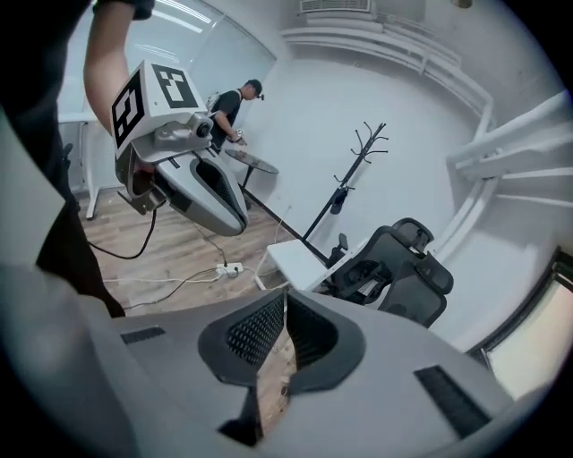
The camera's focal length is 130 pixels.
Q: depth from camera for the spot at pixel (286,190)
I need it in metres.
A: It's about 1.984 metres away.
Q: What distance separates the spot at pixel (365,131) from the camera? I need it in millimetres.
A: It's about 1236 millimetres away.
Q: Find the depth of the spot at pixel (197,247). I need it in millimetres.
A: It's roughly 1115 millimetres from the lens.
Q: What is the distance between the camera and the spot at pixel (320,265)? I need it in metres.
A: Estimated at 1.070 metres.
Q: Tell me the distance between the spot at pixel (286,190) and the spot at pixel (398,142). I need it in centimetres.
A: Straight line: 156.7 centimetres.
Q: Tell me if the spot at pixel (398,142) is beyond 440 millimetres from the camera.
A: Yep
